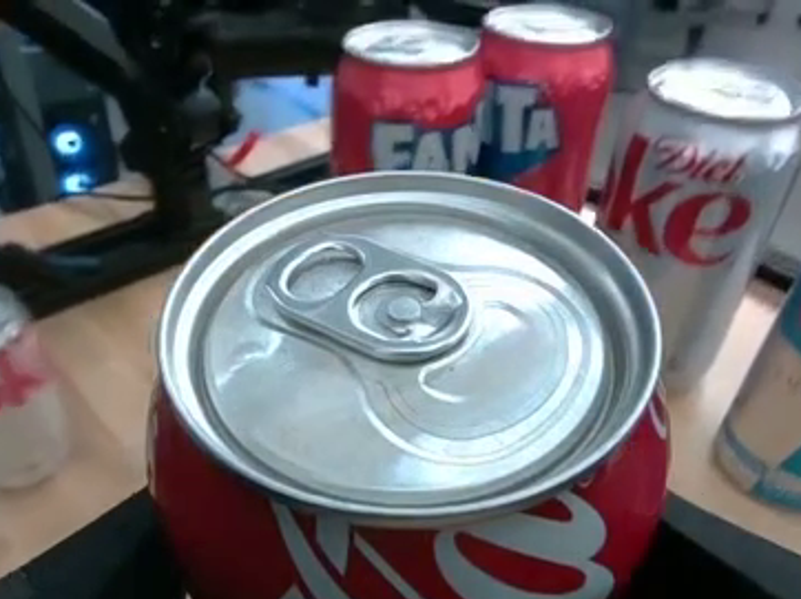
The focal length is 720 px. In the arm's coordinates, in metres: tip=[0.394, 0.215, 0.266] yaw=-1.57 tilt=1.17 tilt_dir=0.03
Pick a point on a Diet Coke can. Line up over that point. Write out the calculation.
Diet Coke can: at (706, 202)
Where the gripper would land: (419, 518)
Gap right in the image ≈ 0.112 m
Gap up in the image ≈ 0.163 m
Image right, in the arm's axes = (cos(yaw), sin(yaw)) = (cos(-1.57), sin(-1.57)) = (0.001, -1.000)
Image up, in the arm's axes = (-sin(yaw), cos(yaw)) = (1.000, 0.001)
Move = gap right · image right + gap up · image up = 0.112 · (0.001, -1.000) + 0.163 · (1.000, 0.001) = (0.163, -0.112) m
New position = tip + move = (0.394, 0.215) + (0.163, -0.112) = (0.557, 0.103) m
Length of the move = √(0.163² + (-0.112)²) = 0.198 m
Lined up before the move (within 0.02 m)? 0.198 ≥ 0.02, so no
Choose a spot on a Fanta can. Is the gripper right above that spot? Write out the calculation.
Fanta can: at (403, 100)
Where the gripper would land: (419, 518)
Gap right in the image ≈ 0.008 m, after correcting for the viewing angle (in raw pixels, the point is left of the landing spot)
Gap up in the image ≈ 0.214 m
Image right, in the arm's axes = (cos(yaw), sin(yaw)) = (cos(-1.57), sin(-1.57)) = (0.001, -1.000)
Image up, in the arm's axes = (-sin(yaw), cos(yaw)) = (1.000, 0.001)
Move = gap right · image right + gap up · image up = 0.008 · (0.001, -1.000) + 0.214 · (1.000, 0.001) = (0.214, -0.008) m
New position = tip + move = (0.394, 0.215) + (0.214, -0.008) = (0.608, 0.207) m
Length of the move = √(0.214² + (-0.008)²) = 0.214 m
Lined up (within 0.02 m)? 0.214 ≥ 0.02, so no
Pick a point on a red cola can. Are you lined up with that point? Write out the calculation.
Red cola can: at (414, 445)
Where the gripper would land: (419, 518)
Gap right in the image ≈ -0.002 m
Gap up in the image ≈ -0.017 m, after correcting for the viewing angle (in raw pixels, the point is above the landing spot)
Image right, in the arm's axes = (cos(yaw), sin(yaw)) = (cos(-1.57), sin(-1.57)) = (0.001, -1.000)
Image up, in the arm's axes = (-sin(yaw), cos(yaw)) = (1.000, 0.001)
Move = gap right · image right + gap up · image up = -0.002 · (0.001, -1.000) + (-0.017) · (1.000, 0.001) = (-0.017, 0.002) m
New position = tip + move = (0.394, 0.215) + (-0.017, 0.002) = (0.377, 0.217) m
Length of the move = √((-0.017)² + 0.002²) = 0.017 m
Lined up (within 0.02 m)? 0.017 < 0.02, so yes
